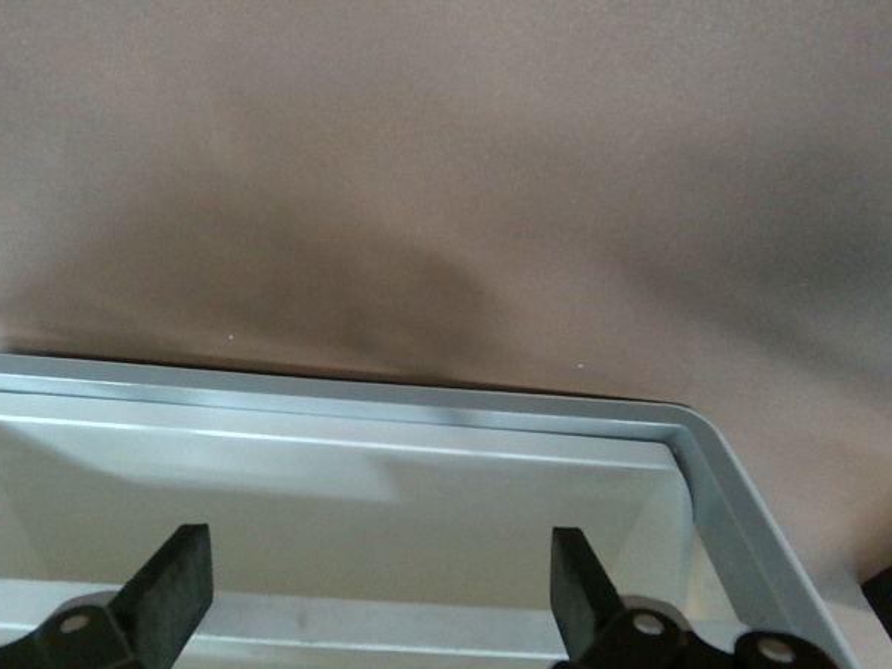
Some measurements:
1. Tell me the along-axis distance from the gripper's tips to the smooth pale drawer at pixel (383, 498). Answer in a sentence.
Projected onto the approach axis, the distance from the fingertips to the smooth pale drawer at pixel (383, 498) comes to 47 mm.
